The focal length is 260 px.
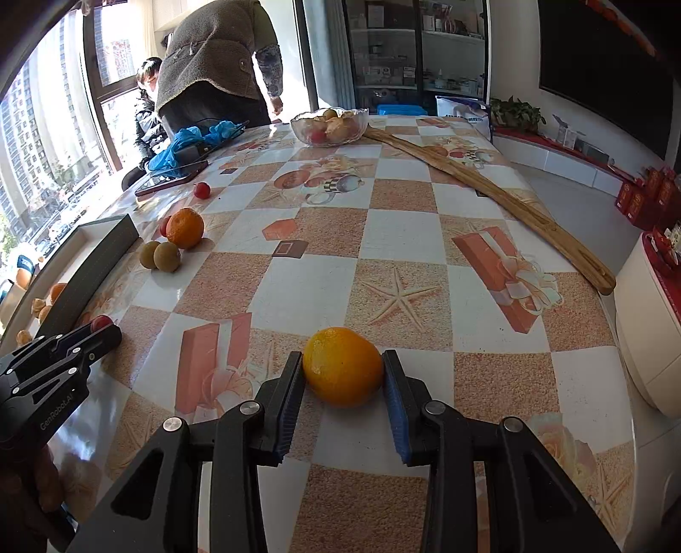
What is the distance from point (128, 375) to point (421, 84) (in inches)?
75.45

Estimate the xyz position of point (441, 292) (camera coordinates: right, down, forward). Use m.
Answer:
(0.060, 0.001, 0.153)

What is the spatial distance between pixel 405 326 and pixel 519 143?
1.95m

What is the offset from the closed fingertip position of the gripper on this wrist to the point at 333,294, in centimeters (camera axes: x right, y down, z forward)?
(-0.7, -3.4, 3.1)

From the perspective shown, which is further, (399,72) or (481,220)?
(399,72)

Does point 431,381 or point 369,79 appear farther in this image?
point 369,79

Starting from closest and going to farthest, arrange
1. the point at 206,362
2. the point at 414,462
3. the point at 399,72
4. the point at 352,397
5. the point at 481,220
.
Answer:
1. the point at 414,462
2. the point at 352,397
3. the point at 206,362
4. the point at 481,220
5. the point at 399,72

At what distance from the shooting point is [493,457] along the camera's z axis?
2.33 inches

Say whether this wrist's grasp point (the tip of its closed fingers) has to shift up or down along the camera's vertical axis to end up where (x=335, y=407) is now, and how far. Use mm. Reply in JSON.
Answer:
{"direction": "down", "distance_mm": 18}

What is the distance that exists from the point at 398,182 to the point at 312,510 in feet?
0.91

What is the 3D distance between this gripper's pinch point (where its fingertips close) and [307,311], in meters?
0.04

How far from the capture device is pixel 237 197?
26.8 cm

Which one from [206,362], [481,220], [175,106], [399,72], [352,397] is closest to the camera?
[352,397]

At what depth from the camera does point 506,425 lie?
0.203 feet

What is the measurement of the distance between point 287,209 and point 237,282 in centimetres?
9.5

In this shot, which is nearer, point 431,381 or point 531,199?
point 431,381

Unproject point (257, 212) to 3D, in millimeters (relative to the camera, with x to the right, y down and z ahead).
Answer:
(-83, -77, 237)

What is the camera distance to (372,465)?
95mm

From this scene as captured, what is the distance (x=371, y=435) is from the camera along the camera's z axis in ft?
0.34

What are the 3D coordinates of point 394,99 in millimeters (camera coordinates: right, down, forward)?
(348, -1293, 1408)

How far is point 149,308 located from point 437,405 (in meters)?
0.21

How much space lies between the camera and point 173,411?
0.11m

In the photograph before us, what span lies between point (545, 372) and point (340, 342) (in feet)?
0.38

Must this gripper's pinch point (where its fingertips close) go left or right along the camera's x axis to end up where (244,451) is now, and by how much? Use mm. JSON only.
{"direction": "left", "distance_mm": 27}

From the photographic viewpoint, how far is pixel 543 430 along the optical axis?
8.8 cm

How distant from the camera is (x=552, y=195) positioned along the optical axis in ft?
3.97

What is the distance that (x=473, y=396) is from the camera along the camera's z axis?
109 millimetres
